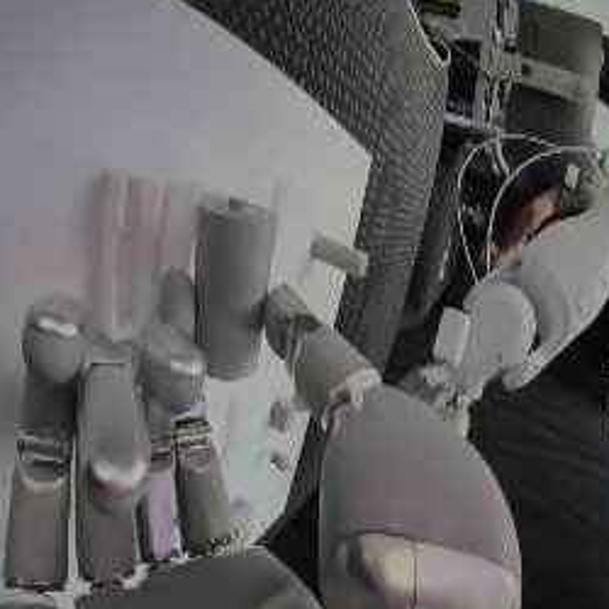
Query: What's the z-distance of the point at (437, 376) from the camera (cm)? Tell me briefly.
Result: Maybe 41.5 cm.
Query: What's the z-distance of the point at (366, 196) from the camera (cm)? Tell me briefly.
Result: Maybe 35.3 cm.
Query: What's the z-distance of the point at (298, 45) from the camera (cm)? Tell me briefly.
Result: Maybe 19.5 cm.
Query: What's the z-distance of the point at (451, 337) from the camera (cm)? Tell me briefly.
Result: Maybe 37.1 cm.
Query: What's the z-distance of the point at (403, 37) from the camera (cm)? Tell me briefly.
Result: Maybe 34.6 cm.
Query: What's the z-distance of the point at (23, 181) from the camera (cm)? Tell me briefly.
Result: Maybe 8.2 cm.
